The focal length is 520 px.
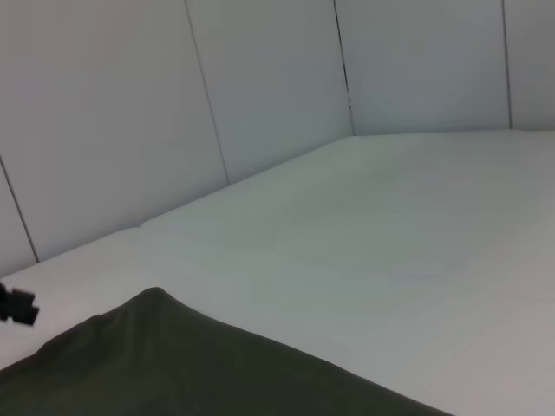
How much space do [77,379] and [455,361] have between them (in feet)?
0.994

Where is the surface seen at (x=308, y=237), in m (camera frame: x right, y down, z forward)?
(0.033, 0.034, 0.673)

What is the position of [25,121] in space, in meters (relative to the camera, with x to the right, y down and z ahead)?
(-0.384, -0.133, 0.794)

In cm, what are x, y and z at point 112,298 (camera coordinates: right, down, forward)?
(-19.7, 10.2, 61.2)

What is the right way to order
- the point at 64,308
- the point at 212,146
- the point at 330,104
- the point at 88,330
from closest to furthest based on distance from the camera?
the point at 88,330 → the point at 64,308 → the point at 212,146 → the point at 330,104

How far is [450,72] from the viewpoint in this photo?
1.022 metres

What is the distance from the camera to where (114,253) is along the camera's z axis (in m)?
0.772

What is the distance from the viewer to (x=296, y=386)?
374 millimetres

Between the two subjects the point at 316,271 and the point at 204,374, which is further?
the point at 316,271

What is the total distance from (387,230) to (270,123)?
1.744 ft

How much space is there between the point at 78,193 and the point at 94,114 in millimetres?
131

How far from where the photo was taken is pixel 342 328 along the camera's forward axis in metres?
0.440

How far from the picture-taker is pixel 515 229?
56.7 centimetres

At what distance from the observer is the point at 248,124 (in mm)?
1063

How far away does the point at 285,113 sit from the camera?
1126 millimetres

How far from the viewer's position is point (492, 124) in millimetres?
996

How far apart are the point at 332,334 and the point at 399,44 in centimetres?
80.8

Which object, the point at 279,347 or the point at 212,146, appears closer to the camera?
the point at 279,347

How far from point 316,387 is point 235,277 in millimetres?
242

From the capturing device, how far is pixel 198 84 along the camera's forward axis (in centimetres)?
97.7

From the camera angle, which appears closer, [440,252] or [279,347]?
[279,347]

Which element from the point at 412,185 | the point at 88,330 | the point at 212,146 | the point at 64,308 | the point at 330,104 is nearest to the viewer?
the point at 88,330

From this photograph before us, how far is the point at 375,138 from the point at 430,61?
0.210 m
